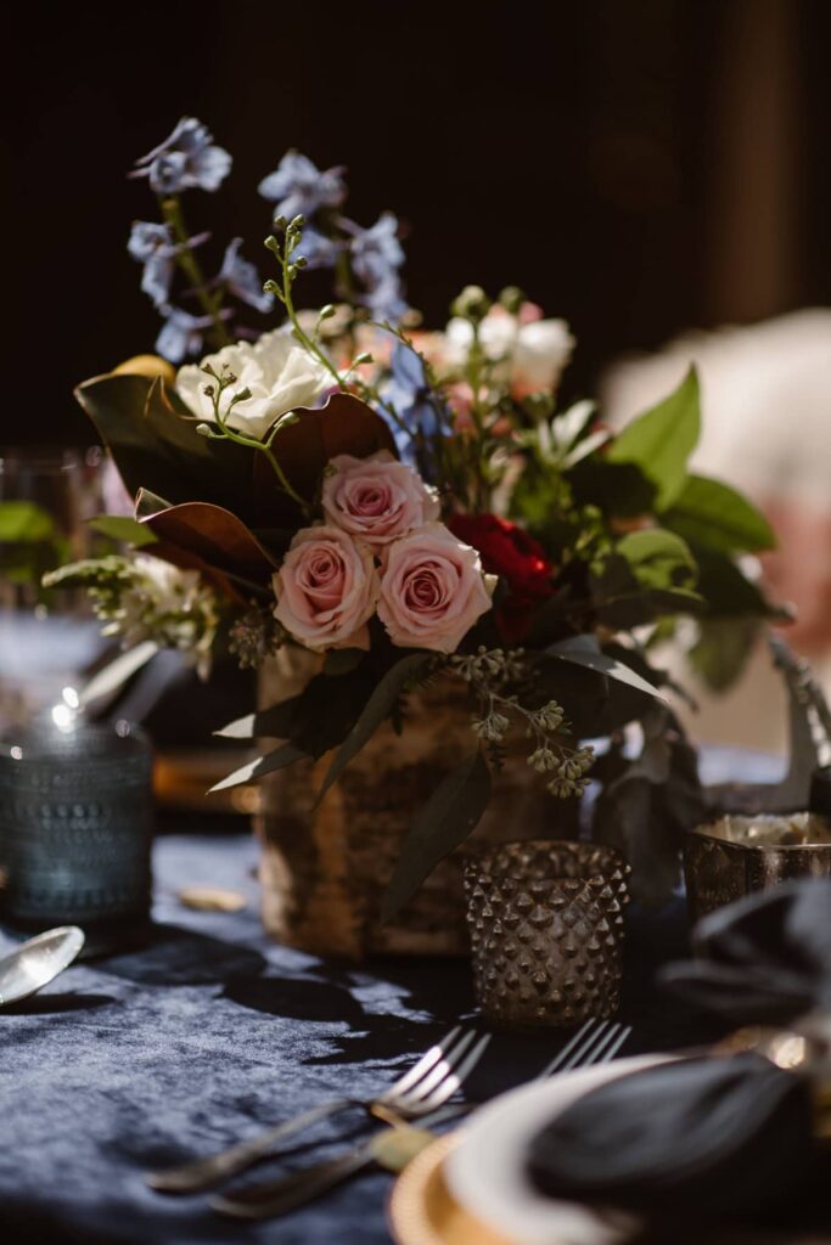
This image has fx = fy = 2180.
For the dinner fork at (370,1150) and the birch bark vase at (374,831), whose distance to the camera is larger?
the birch bark vase
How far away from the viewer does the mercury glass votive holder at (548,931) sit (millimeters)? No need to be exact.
929 mm
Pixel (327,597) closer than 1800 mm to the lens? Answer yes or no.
yes
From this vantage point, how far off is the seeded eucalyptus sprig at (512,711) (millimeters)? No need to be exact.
1009 mm
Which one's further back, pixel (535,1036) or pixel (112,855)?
pixel (112,855)
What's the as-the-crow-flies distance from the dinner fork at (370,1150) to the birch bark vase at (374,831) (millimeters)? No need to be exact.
283 mm
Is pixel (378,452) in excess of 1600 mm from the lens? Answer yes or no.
no
